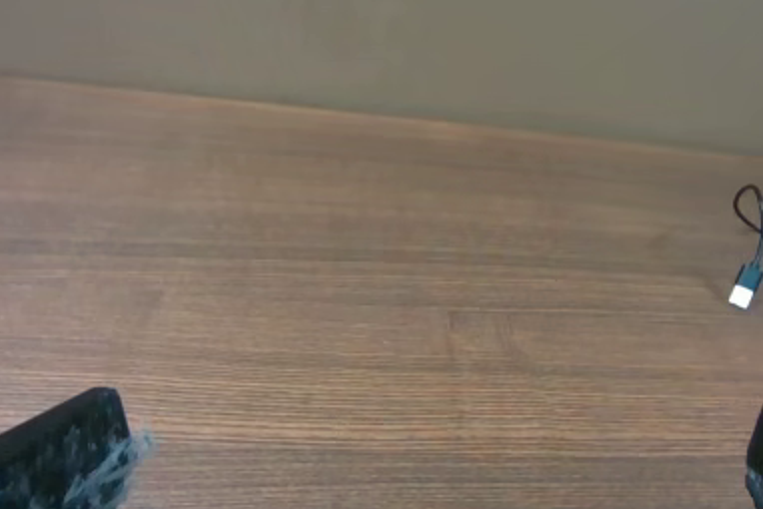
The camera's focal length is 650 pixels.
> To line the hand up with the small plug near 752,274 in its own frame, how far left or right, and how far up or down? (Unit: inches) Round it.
8 right, then 7 down
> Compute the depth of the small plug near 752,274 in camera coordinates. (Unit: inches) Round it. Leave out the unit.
18
